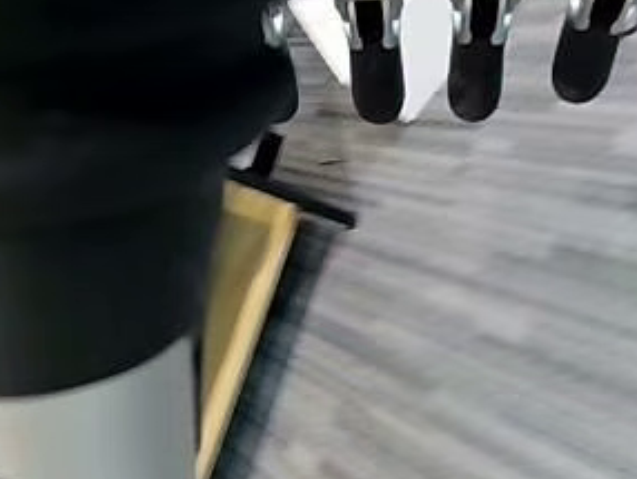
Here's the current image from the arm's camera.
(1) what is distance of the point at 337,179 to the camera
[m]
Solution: 1.115 meters
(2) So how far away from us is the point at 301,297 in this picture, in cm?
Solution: 109.2 centimeters
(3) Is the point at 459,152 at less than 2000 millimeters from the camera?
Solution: yep
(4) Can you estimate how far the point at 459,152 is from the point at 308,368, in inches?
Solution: 15.2 inches
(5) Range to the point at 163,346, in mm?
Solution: 60 millimeters
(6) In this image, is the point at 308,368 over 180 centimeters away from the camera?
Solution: nope
